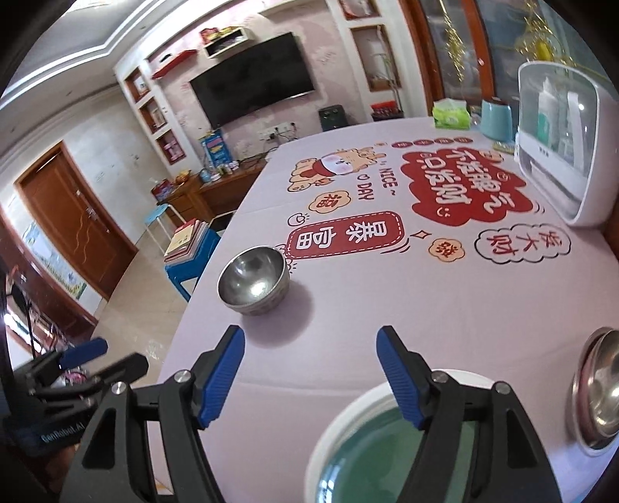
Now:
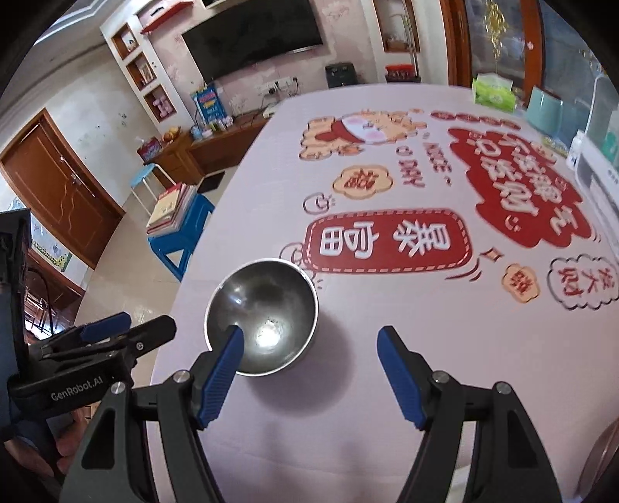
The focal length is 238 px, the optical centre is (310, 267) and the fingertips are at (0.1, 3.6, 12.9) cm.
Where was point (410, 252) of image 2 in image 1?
[357, 240]
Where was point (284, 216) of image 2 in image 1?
[273, 228]
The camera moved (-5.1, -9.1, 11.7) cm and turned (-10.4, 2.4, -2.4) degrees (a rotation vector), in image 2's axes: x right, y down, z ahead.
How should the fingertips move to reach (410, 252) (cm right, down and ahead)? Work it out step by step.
In image 1: (357, 240)
Lens distortion: too large to triangulate
Depth by eye: about 25.2 cm
Right of the camera: about 11.3 cm
Down from the camera: about -1.7 cm
From the fingertips = (right, down, depth) - fingertips = (11.3, -1.7, 25.2) - (0.1, 3.6, 12.9) = (11.2, -5.3, 12.3) cm
Would the fingertips close on that exact spot? no
